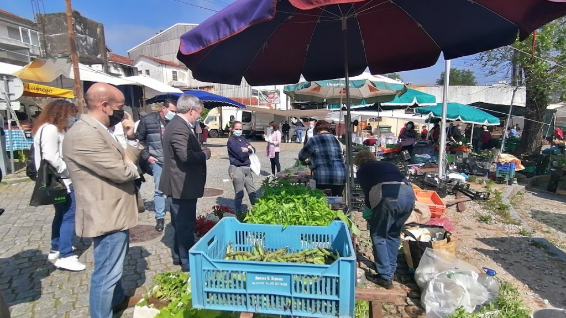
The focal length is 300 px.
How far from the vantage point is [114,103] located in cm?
247

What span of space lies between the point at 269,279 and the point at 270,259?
33cm

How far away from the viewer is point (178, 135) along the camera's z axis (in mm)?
3262

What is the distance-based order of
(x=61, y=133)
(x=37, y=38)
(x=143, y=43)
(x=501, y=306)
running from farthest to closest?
(x=143, y=43)
(x=37, y=38)
(x=61, y=133)
(x=501, y=306)

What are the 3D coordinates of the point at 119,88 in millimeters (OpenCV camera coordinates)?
(-5795, -2520, 10688)

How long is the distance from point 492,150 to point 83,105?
49.6 ft

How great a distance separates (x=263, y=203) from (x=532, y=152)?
14.6 meters

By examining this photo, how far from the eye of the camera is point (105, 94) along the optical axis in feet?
7.82

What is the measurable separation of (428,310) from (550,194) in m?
8.62

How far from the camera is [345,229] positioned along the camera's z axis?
2.16 meters

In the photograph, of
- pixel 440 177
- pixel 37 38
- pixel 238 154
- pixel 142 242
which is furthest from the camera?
pixel 37 38

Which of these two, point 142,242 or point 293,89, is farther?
point 293,89

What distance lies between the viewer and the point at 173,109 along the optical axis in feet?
16.3

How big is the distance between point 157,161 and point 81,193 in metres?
2.64

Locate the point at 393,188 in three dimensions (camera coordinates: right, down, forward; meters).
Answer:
(1.26, 0.33, 3.41)

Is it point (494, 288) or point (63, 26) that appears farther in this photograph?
point (63, 26)

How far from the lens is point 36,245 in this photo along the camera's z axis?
441cm

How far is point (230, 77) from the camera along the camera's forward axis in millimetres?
3572

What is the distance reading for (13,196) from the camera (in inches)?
278

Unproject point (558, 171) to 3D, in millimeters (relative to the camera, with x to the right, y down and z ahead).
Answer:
(8097, 382, 8852)

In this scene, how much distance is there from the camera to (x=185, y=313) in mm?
2309

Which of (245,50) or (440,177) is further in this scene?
(440,177)

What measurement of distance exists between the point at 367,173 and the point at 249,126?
882 inches
